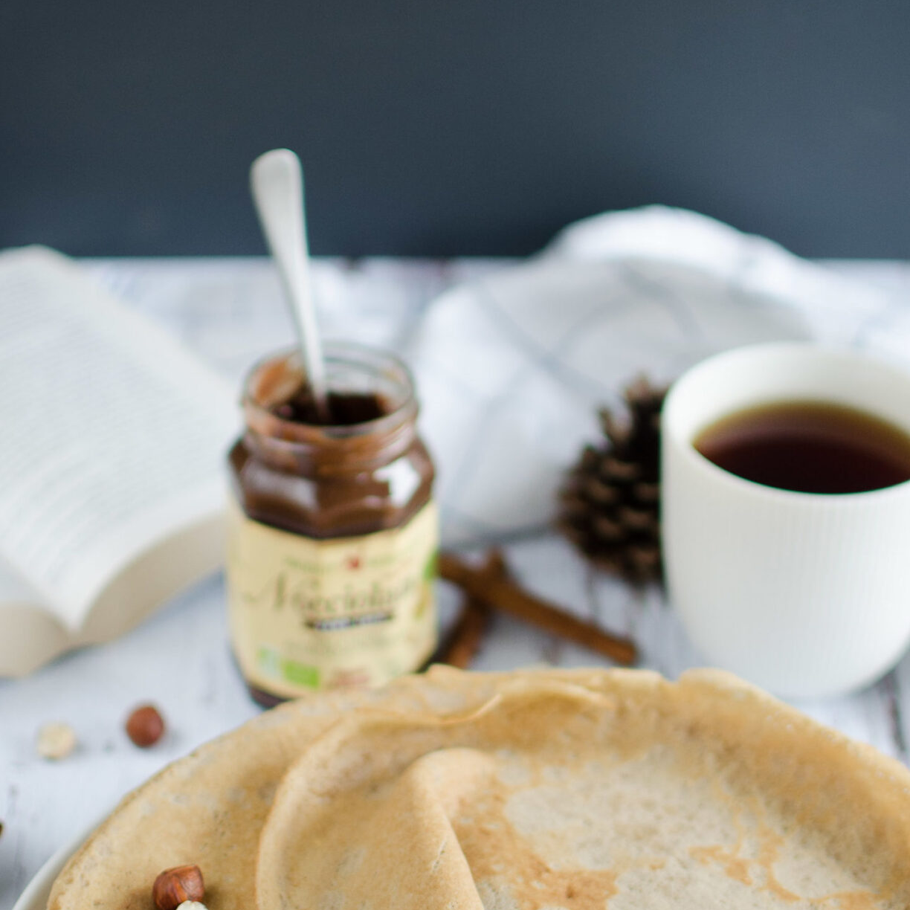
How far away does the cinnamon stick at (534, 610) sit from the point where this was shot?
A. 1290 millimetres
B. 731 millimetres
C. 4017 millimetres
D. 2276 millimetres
B. 731 millimetres
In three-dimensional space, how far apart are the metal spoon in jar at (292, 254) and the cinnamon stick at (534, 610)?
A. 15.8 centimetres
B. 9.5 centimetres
A. 15.8 centimetres
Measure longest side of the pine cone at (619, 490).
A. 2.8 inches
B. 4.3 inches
A. 2.8 inches
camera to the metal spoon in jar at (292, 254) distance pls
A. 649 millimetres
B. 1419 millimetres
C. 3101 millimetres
A. 649 millimetres
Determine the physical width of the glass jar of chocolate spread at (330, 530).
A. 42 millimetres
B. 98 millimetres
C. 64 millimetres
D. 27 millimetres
C. 64 millimetres
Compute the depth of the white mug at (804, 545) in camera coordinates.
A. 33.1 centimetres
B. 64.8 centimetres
B. 64.8 centimetres
